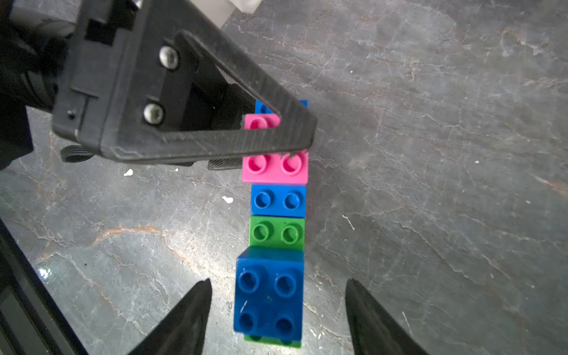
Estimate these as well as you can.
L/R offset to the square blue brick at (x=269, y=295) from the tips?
0.5 cm left
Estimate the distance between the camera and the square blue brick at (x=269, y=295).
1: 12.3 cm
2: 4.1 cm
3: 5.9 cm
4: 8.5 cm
4
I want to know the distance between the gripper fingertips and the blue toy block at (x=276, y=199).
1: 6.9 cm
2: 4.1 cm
2
